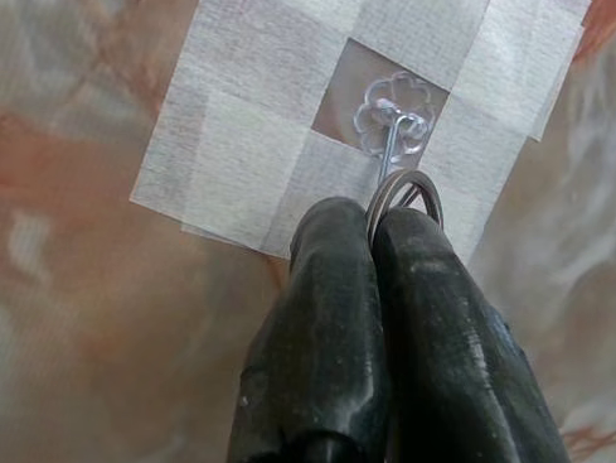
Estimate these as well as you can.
The range from the camera to the hook seen at x=393, y=128 is 130 millimeters.
From where the picture was taken, pixel x=9, y=14 is about 96 millimeters away.
Comparing pixel x=600, y=410 and pixel x=527, y=155, the more distant object is pixel x=600, y=410.
The image puts pixel x=74, y=175 at a depth of 111 millimeters.
The scene depth at pixel x=505, y=51 is 134 millimeters.
